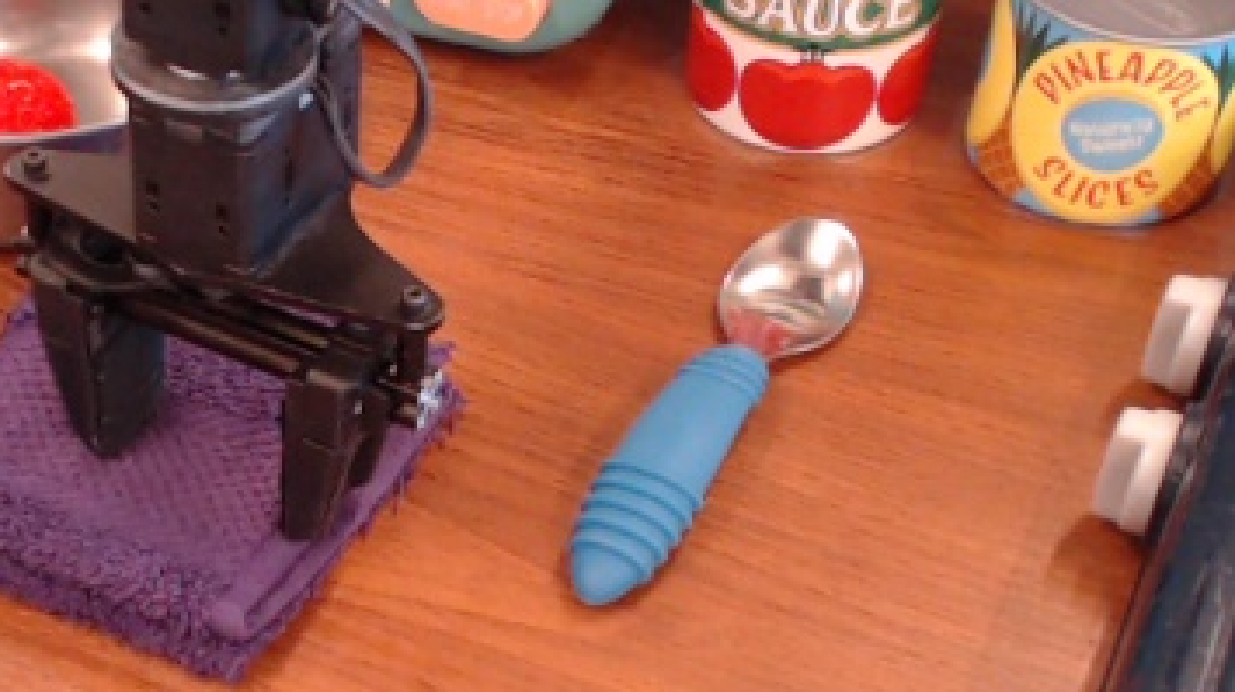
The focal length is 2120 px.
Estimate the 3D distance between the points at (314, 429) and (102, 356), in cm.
6.0
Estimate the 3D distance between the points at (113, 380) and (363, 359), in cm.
7.3
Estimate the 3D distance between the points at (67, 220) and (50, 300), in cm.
1.8
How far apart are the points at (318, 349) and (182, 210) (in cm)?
4.1
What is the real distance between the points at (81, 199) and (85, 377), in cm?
4.2
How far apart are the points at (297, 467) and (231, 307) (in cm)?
3.7
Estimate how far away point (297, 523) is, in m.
0.457
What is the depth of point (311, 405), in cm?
42.9
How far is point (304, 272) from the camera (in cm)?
42.6
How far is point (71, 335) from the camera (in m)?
0.456
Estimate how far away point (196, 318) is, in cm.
44.6
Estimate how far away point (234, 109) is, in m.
0.391
